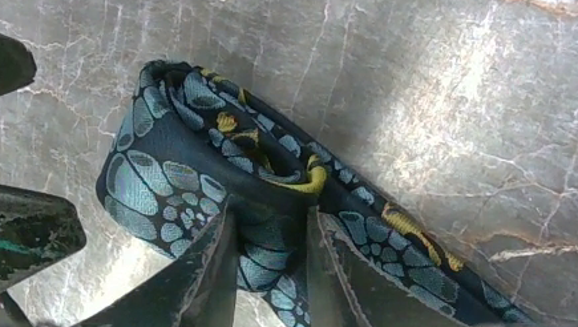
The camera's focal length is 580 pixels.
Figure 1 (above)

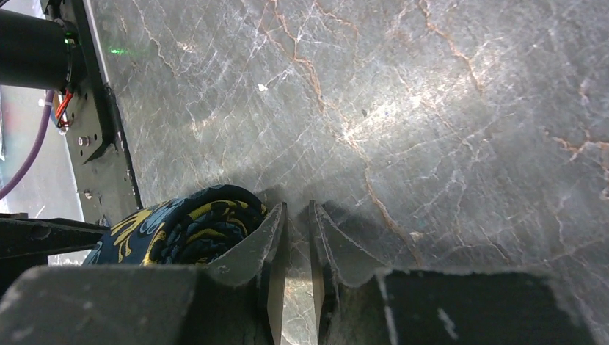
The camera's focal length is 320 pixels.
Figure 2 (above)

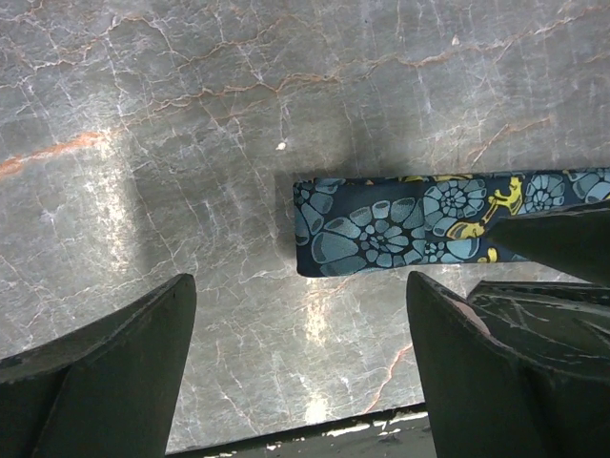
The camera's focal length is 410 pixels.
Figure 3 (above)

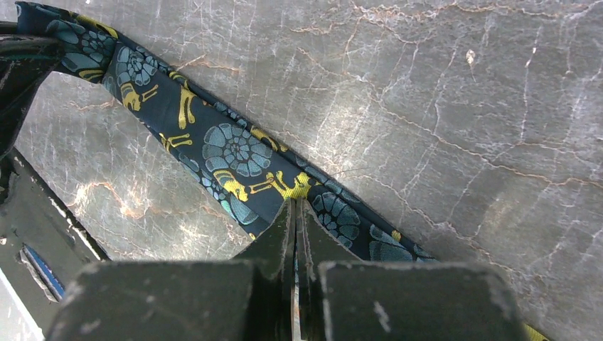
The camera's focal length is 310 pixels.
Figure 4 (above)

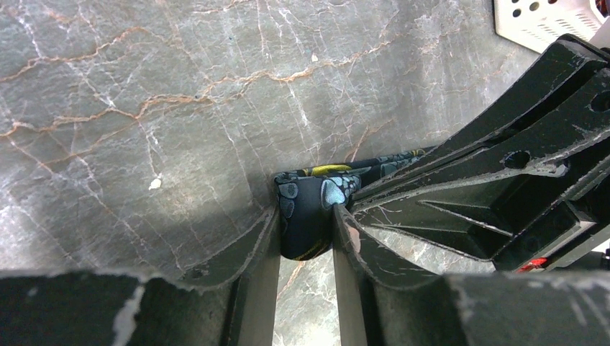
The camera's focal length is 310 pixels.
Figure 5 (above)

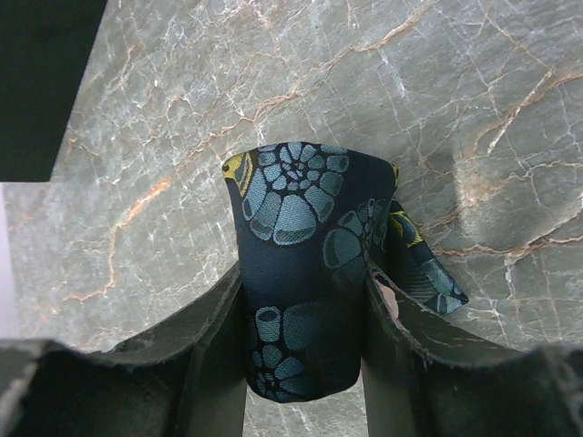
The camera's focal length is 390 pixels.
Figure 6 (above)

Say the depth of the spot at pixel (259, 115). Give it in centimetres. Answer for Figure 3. 19.4
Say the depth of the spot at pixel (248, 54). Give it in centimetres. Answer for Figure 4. 16.8
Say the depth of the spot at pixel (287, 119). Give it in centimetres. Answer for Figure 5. 15.9
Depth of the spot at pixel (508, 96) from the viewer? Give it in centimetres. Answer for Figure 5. 14.2
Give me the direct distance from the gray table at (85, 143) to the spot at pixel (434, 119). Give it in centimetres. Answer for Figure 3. 17.0
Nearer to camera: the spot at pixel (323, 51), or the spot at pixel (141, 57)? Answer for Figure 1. spot at pixel (323, 51)
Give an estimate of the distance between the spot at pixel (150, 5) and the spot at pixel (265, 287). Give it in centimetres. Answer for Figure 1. 10.3
